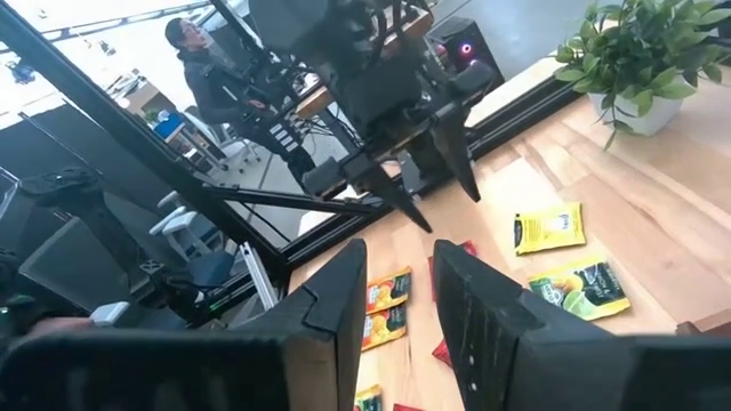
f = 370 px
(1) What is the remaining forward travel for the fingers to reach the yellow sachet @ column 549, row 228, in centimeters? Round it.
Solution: Approximately 29 centimeters.
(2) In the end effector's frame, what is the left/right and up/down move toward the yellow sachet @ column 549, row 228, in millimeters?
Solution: 204 millimeters right, then 121 millimeters down.
